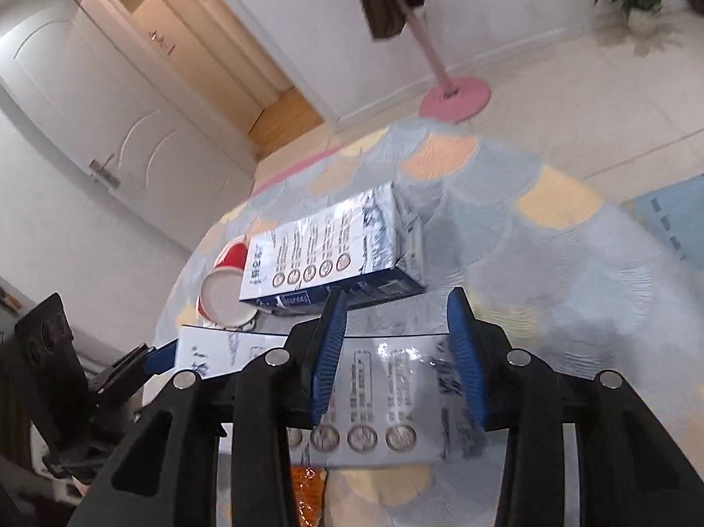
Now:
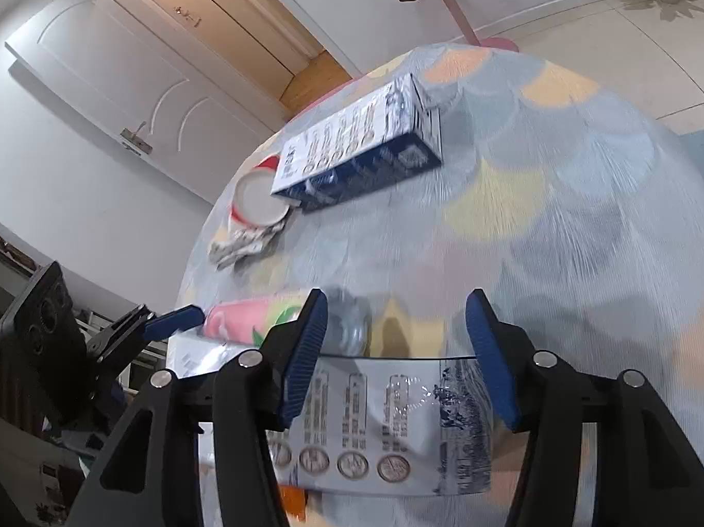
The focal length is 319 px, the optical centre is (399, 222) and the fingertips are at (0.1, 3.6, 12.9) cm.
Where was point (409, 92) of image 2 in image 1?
[390, 212]
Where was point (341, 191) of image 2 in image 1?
[315, 307]
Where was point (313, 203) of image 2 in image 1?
[285, 312]
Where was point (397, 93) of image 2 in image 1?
[376, 210]
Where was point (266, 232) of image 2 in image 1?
[235, 330]
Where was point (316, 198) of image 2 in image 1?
[288, 310]
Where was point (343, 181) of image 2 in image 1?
[317, 302]
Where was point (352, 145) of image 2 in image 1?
[326, 264]
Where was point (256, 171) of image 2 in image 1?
[222, 270]
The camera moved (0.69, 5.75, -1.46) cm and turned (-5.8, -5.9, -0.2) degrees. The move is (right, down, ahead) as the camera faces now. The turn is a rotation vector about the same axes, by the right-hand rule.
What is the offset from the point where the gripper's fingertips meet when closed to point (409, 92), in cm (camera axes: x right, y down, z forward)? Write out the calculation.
In image 1: (390, 212)
Lens distortion: too large to triangulate
Estimated depth ≈ 18.9 cm
Right of the camera ≈ 0.6 cm
Down from the camera ≈ -8.2 cm
From the fingertips = (right, down, depth) - fingertips = (0.6, -8.2, 18.9) - (0.1, 3.6, 12.9) = (0.5, -11.8, 6.0) cm
Is that point where the fingertips would close? no
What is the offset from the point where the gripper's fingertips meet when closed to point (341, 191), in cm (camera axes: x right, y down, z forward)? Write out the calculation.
In image 1: (315, 307)
Lens distortion: small
Without the rotation = (315, 307) rotated by (5.8, 5.9, 0.2) degrees = (350, 272)
Disparity in y = 272 - 191 = 81 px
Pixels from centre = 272 - 222 = 50 px
Depth = (focal length * move down - pixels from centre * move ahead) / disparity = (319 * 5.75 - 50 * (-1.46)) / 81 = (1834.25 - (-73)) / 81 = 1907.25 / 81 = 23.5 cm
Right of the camera = (x - centre x) * depth / focal length = (341 - 399) * 23.5 / 319 = -4.3 cm
Down from the camera = (y - centre y) * depth / focal length = (191 - 222) * 23.5 / 319 = -2.3 cm
From the fingertips = (right, down, depth) - fingertips = (-4.3, -2.3, 23.5) - (0.1, 3.6, 12.9) = (-4.4, -5.9, 10.6) cm
Is that point where the fingertips would close? no
